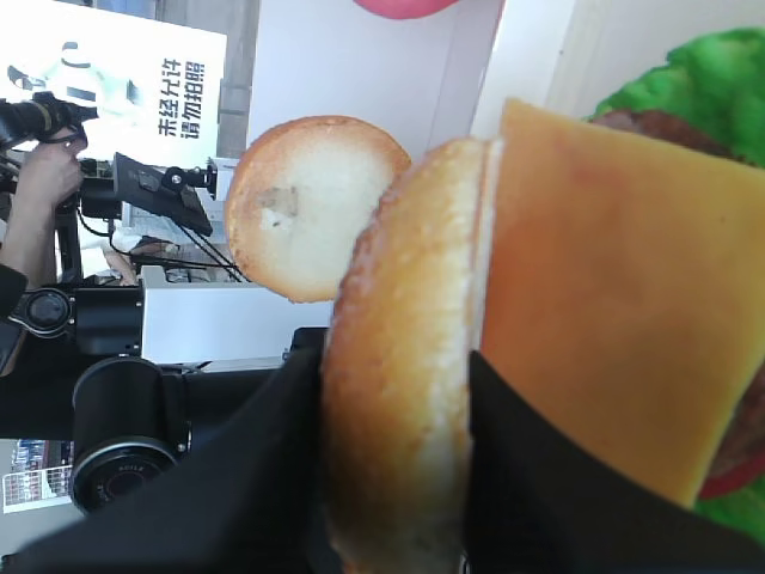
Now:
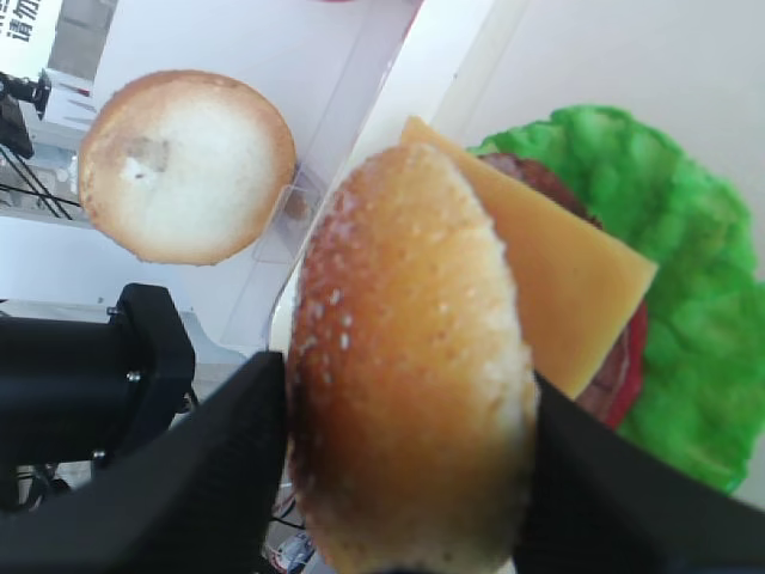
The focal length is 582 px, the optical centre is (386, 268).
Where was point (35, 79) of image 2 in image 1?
[204, 167]
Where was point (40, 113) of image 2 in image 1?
[212, 194]
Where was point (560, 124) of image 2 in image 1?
[680, 65]
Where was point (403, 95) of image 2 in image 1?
[507, 85]
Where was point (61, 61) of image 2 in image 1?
[227, 148]
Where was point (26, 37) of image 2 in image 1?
[196, 134]
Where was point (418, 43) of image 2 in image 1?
[513, 28]
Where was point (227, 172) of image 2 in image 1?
[354, 205]
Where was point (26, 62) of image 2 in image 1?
[198, 155]
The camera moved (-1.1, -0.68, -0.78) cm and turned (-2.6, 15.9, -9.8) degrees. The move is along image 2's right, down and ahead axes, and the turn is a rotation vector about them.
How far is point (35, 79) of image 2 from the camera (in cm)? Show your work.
In image 1: (204, 167)
Lens distortion: small
With the camera's turn undone = (204, 167) rotated by (2.6, -15.9, 9.8) degrees = (29, 74)
Shift in x = 29 - 35 = -6 px, too small to triangulate
Depth by eye ≈ 104.4 cm
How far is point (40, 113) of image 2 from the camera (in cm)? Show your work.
In image 1: (212, 194)
Lens distortion: small
With the camera's turn undone = (212, 194) rotated by (2.6, -15.9, 9.8) degrees = (34, 107)
Shift in x = 34 - 40 = -6 px, too small to triangulate
Depth by eye ≈ 102.1 cm
